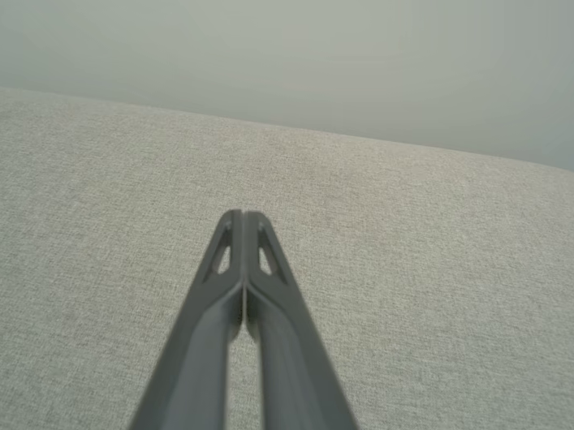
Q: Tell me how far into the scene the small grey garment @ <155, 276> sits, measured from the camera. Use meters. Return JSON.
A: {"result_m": null}
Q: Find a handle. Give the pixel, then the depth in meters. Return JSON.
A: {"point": null, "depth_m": null}
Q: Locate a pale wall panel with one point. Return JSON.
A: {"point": [279, 1]}
